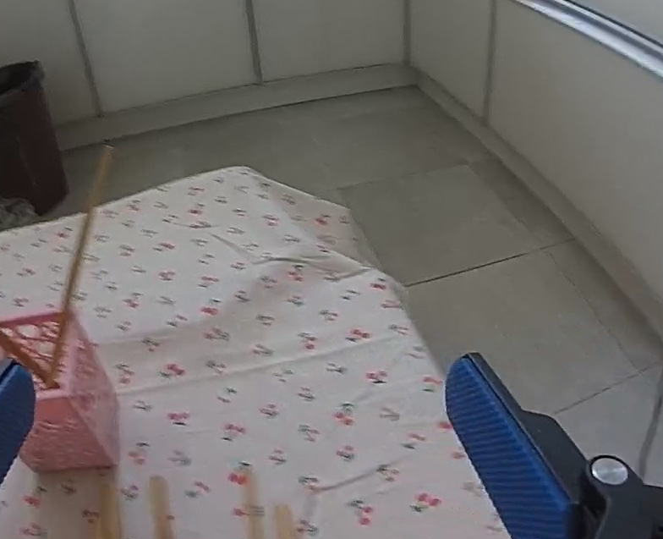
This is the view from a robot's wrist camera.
Tell me if the holder located at 61,394 is nearer to the camera than 11 cm.
[A] Yes
[B] No
Answer: [B] No
Is the separation between the spot at pixel 246,415 and the camera under 90 cm?
[A] Yes
[B] No
Answer: [A] Yes
Report the point-to-point distance between the holder located at 61,394 and the spot at pixel 220,431.
[A] 12.8 cm
[B] 6.0 cm
[C] 27.4 cm
Answer: [A] 12.8 cm
